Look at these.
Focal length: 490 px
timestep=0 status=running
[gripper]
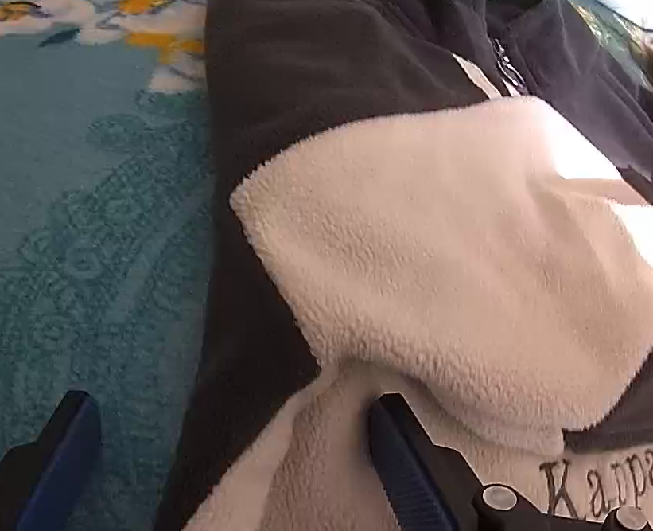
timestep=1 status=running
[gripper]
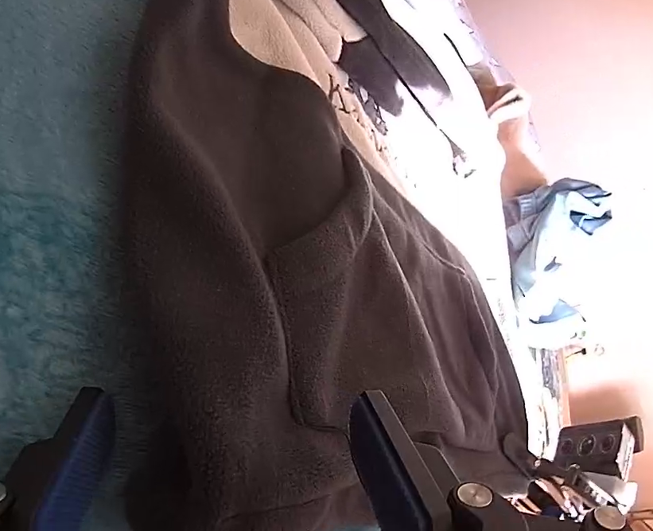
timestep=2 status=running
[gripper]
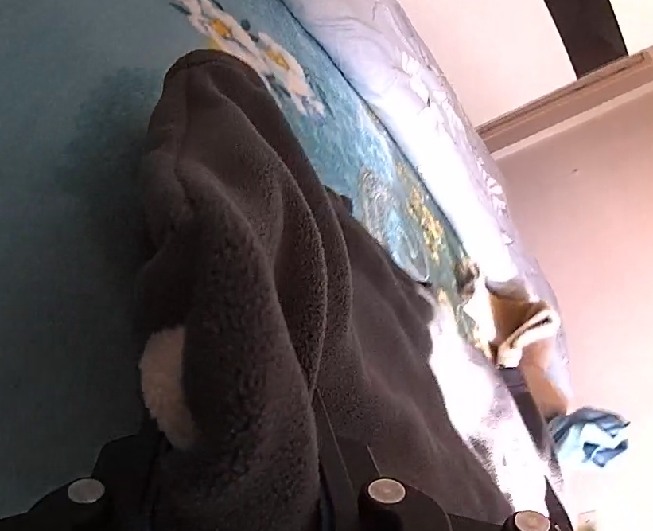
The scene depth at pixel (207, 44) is 321 millimeters.
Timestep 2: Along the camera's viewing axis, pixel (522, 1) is 1615 millimeters out.
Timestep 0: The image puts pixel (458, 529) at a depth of 72 millimeters.
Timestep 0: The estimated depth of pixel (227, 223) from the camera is 117 millimeters.
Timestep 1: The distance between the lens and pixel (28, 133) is 111 millimeters.
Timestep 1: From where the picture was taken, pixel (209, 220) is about 127 millimeters away.
